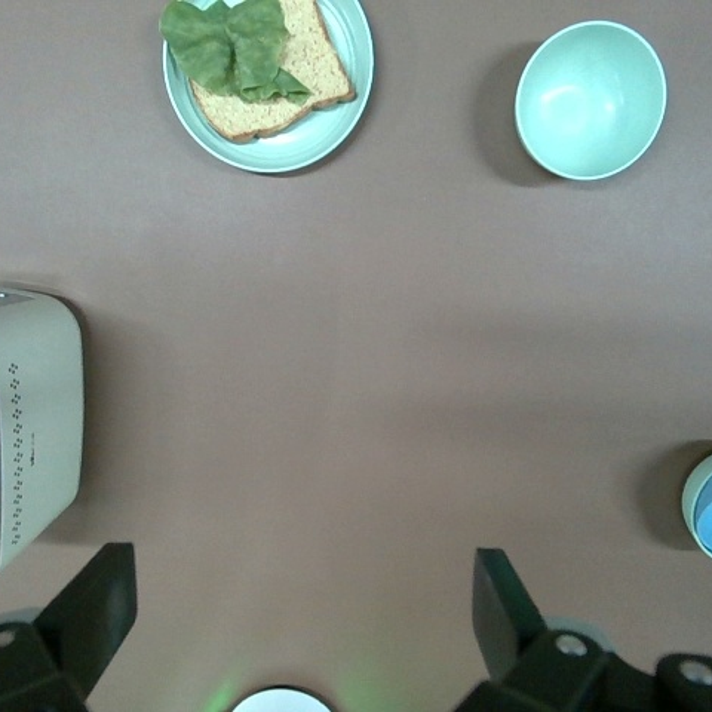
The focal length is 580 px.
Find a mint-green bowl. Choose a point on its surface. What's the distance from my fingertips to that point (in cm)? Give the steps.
Where the fingertips would meet: at (305, 579), depth ≈ 16.4 cm
Mint-green bowl: at (592, 88), depth ≈ 55.3 cm
Forward = object depth − fingertip depth = 55.3 − 16.4 = 38.9 cm
Right of the fingertips ≈ 25.4 cm
Down from the fingertips ≈ -32.8 cm
Straight-line distance = √(forward² + right² + down²) = √(38.9² + 25.4² + (-32.8)²) = 56.9 cm
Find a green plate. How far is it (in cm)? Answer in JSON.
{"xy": [298, 147], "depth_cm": 56.9}
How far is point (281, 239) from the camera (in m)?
0.596
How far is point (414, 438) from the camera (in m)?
0.638
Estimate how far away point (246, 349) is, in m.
0.620
